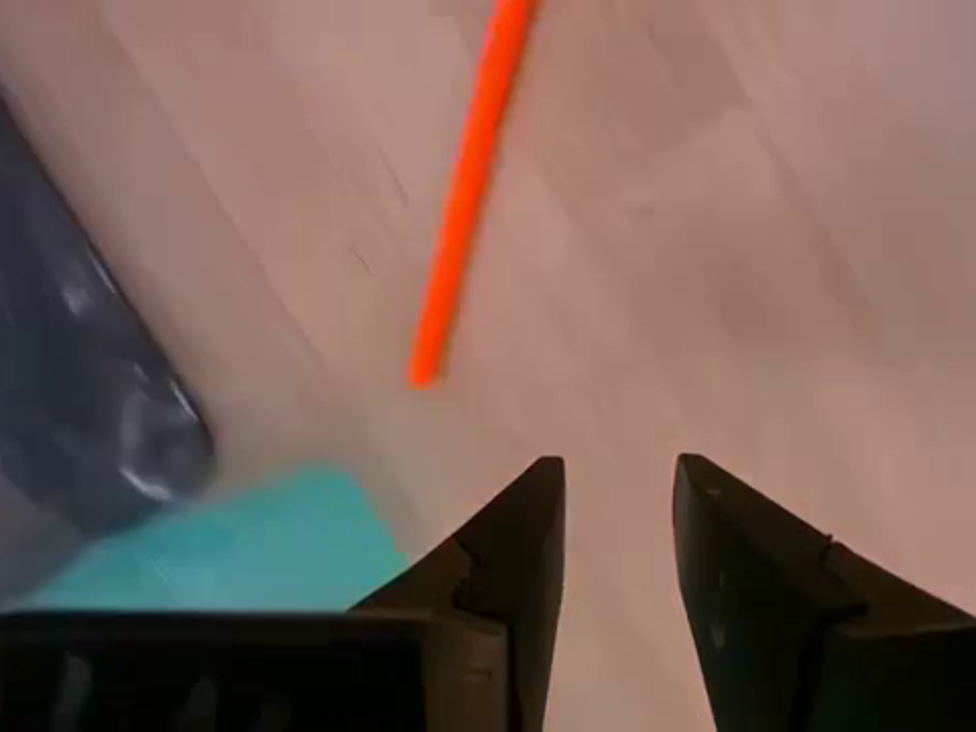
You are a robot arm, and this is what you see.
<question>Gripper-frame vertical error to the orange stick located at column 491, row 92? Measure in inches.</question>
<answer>The up/down offset of the orange stick located at column 491, row 92 from the tool axis, in the end effector's frame, is 2.5 in up.</answer>
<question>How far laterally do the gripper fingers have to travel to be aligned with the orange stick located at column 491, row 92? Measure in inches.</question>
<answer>1.1 in to the left to line up with the orange stick located at column 491, row 92.</answer>
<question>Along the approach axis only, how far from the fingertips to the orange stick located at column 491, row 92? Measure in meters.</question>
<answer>About 0.067 m along the axis.</answer>
